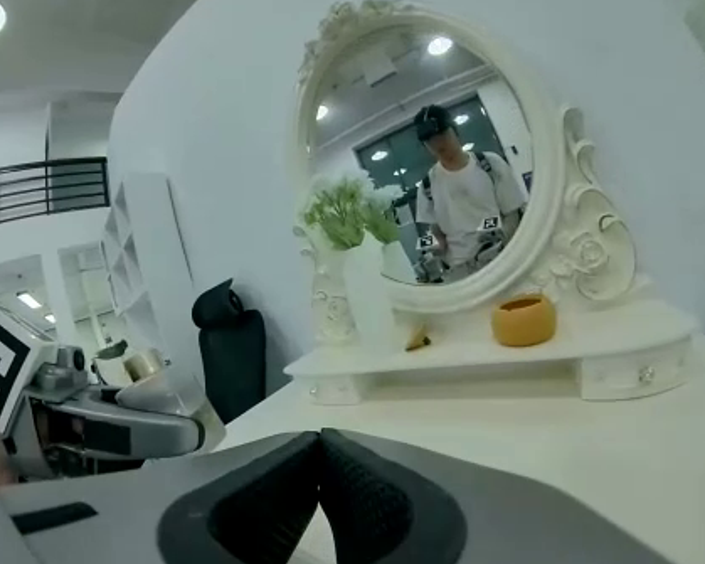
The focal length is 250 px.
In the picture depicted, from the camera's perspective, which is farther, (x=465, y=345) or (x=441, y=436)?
(x=465, y=345)

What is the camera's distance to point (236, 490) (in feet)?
0.176

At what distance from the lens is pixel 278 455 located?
76 mm

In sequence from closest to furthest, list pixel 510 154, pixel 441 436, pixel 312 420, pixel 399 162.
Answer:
pixel 441 436
pixel 510 154
pixel 312 420
pixel 399 162

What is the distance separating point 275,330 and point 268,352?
0.115 metres

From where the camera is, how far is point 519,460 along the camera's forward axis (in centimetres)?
23.1

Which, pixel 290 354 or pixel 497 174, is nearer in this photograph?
pixel 497 174

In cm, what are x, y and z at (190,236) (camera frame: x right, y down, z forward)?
(-82.0, -24.7, 114.9)

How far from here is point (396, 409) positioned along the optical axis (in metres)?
0.424

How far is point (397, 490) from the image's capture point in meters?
0.060

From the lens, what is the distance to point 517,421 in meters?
0.295

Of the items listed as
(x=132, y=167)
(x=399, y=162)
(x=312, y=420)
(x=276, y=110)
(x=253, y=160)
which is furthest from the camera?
(x=132, y=167)

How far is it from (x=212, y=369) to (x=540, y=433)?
1.081 m

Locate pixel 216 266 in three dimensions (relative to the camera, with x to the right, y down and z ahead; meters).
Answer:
(-0.608, -0.076, 1.044)

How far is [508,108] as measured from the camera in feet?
1.260

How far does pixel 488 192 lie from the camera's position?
0.438 metres

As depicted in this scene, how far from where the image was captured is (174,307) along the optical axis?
42.74 inches

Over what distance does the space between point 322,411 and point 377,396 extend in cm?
12.0

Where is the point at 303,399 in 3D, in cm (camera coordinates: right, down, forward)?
(-11.3, 28.1, 55.8)

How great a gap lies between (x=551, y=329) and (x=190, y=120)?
5.044 feet

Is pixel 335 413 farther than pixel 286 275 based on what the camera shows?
No

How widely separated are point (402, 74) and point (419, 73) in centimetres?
3.6

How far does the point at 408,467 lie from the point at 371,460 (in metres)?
0.013
